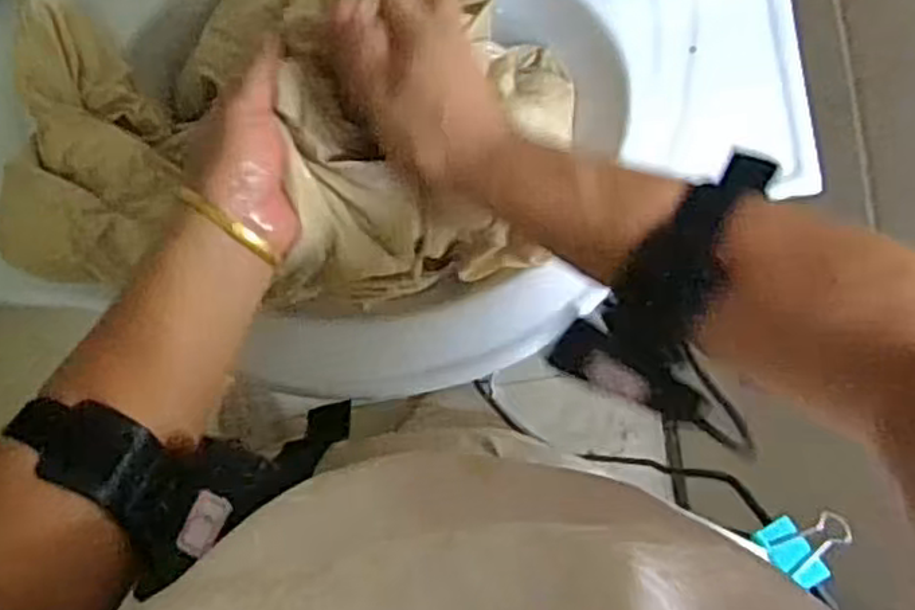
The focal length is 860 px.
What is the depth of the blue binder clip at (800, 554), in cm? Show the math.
Opposite edges: (750, 541), (851, 541)
Physical span ≈ 5.0 cm
Span in the image = 851 − 750 = 101 px
Distance from the camera = focal length × physical span / span in the image = 860 × 5.0 / 101 = 42.6 cm
